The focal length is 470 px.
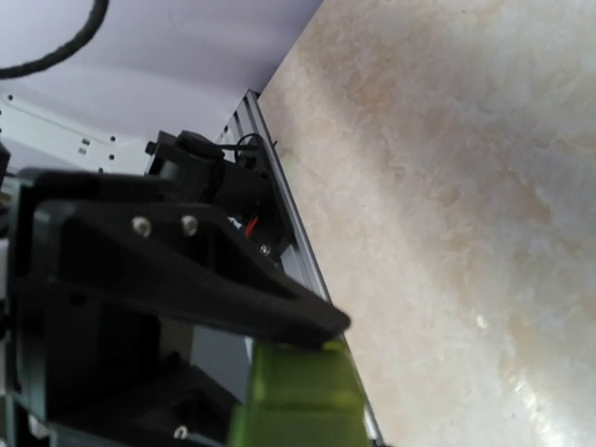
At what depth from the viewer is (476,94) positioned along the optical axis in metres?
0.342

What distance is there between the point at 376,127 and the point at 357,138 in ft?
0.087

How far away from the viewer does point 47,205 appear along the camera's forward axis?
0.408 feet

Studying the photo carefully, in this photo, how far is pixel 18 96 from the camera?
1.349ft

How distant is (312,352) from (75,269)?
6.5 centimetres

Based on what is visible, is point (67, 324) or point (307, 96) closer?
point (67, 324)

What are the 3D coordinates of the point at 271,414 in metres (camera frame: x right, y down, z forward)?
(-0.004, 0.033, 0.079)

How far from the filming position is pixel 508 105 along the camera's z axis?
0.314 metres

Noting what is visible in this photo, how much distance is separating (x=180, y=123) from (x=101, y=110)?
0.407ft

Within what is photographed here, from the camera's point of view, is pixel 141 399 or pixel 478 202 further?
pixel 478 202

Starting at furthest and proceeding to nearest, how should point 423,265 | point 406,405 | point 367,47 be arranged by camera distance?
point 367,47, point 423,265, point 406,405

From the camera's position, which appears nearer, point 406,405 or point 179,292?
point 179,292

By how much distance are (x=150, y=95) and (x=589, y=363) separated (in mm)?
652

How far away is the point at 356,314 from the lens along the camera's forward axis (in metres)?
0.386

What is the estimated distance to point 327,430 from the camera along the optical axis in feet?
0.251

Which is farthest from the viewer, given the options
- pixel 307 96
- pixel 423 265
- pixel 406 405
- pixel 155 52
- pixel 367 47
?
pixel 155 52

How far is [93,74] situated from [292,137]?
31.9 cm

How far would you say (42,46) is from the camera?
1.917ft

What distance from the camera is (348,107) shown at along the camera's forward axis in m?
0.479

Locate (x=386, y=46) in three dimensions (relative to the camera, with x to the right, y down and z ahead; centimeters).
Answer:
(9.3, -17.8, 45.5)

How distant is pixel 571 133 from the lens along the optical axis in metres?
0.268

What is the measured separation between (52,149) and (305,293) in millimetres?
397

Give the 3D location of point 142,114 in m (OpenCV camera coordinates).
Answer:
(-0.233, -0.170, 0.708)
